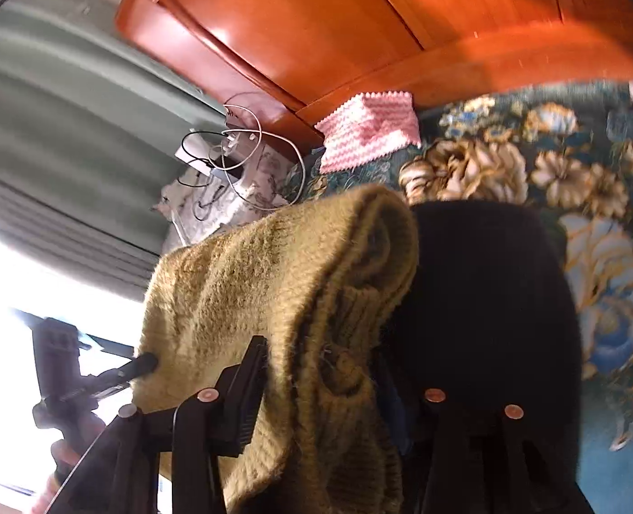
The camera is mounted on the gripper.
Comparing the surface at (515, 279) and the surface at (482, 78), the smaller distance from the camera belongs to the surface at (515, 279).
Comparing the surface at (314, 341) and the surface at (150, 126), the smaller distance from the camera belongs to the surface at (314, 341).
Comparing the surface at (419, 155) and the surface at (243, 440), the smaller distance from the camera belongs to the surface at (243, 440).
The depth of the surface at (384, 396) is 0.085 m.
